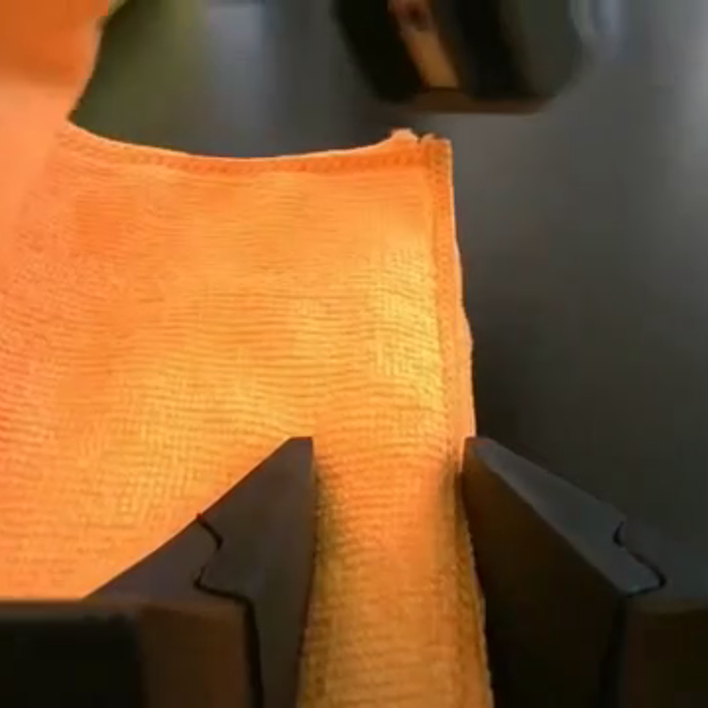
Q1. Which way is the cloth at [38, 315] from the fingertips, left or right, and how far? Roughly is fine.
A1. 3 in left

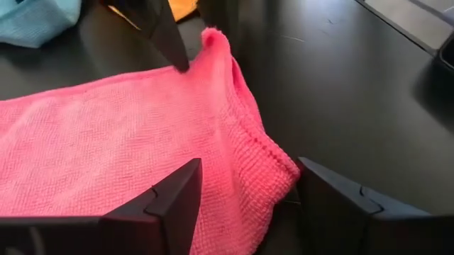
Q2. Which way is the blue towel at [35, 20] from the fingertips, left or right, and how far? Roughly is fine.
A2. 8 in left

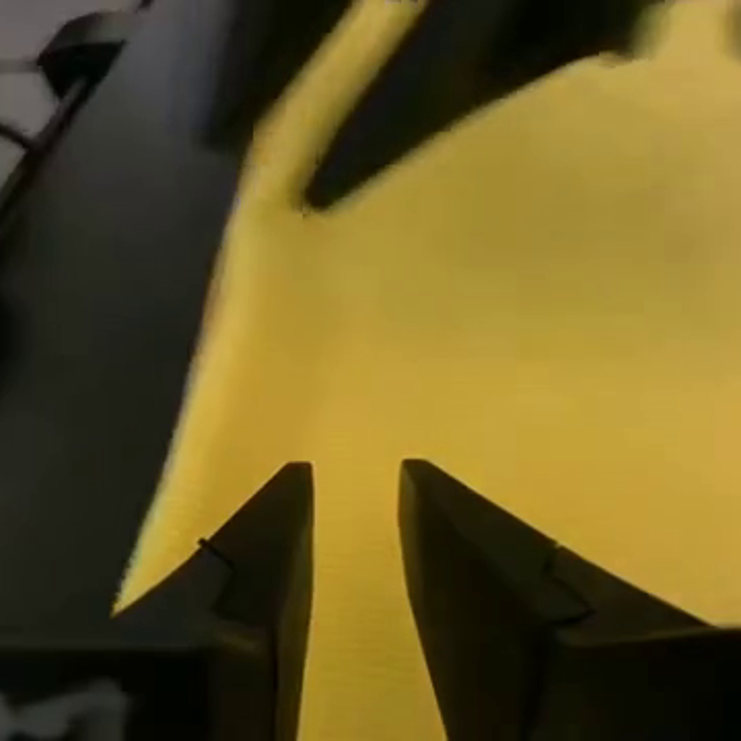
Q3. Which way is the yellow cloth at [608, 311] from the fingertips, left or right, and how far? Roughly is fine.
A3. 3 in right

